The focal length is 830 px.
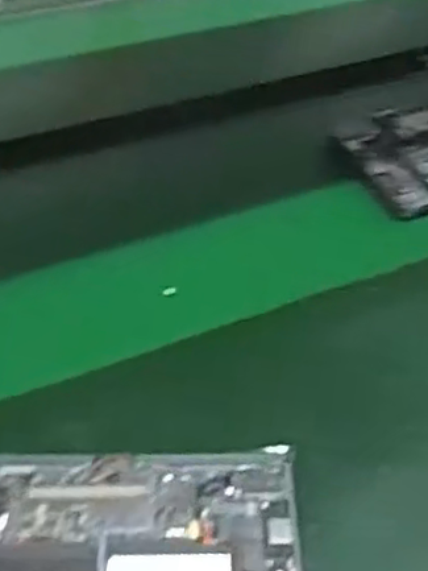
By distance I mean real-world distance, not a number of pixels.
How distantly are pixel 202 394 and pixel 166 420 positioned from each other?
3.3 centimetres

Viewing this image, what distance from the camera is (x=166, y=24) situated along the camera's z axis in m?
1.323

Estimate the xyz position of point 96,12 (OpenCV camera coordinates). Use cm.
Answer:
(-18.6, -43.2, 129.5)

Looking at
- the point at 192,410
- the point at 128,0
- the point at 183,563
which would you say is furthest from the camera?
the point at 128,0

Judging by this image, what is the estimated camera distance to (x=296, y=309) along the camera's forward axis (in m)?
0.675

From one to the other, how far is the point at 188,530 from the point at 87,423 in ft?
0.432

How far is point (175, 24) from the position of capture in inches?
52.19

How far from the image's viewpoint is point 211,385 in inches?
25.32

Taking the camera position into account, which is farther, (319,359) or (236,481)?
(319,359)

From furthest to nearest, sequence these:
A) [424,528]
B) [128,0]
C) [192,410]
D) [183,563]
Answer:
[128,0] → [192,410] → [424,528] → [183,563]

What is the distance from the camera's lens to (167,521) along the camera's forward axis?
1.748ft

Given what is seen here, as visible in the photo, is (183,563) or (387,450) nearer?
(183,563)

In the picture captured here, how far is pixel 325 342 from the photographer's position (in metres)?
0.659

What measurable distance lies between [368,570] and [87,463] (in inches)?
7.70

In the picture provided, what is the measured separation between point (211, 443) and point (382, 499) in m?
0.128

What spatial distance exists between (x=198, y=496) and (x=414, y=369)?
203mm

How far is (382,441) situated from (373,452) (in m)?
0.012

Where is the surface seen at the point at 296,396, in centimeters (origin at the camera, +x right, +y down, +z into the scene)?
(6.3, 8.3, 63.5)

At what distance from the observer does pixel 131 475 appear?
0.562 metres

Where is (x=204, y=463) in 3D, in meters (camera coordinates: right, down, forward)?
(-0.006, 0.118, 0.567)

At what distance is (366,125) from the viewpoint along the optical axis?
0.881 m

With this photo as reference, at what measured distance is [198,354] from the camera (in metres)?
0.655

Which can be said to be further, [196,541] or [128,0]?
[128,0]
